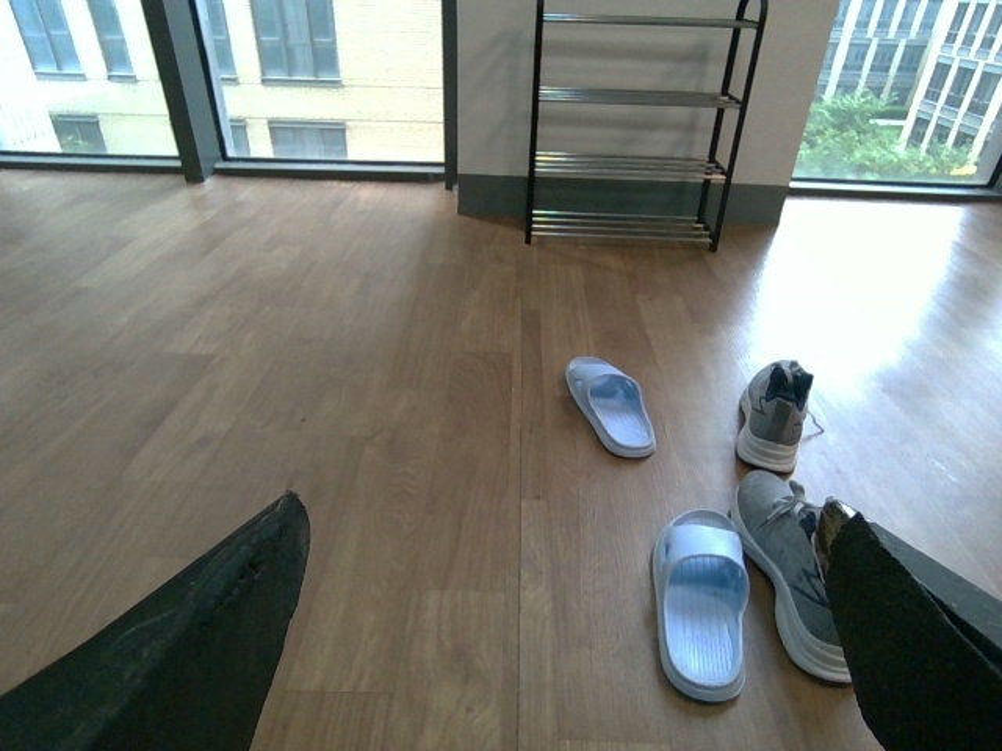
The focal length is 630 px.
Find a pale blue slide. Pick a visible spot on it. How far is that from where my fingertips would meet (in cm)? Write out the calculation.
Where the fingertips would meet: pixel (554, 514), depth ≈ 10.2 cm
Pale blue slide: pixel (697, 562), depth ≈ 69.6 cm
Ahead = object depth - fingertip depth = 69.6 - 10.2 = 59.4 cm
Right of the fingertips ≈ 21.1 cm
Down from the fingertips ≈ 17.9 cm
Distance = √(ahead² + right² + down²) = √(59.4² + 21.1² + 17.9²) = 65.5 cm
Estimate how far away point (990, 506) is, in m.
0.823
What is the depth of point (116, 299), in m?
1.322
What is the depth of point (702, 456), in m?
0.898
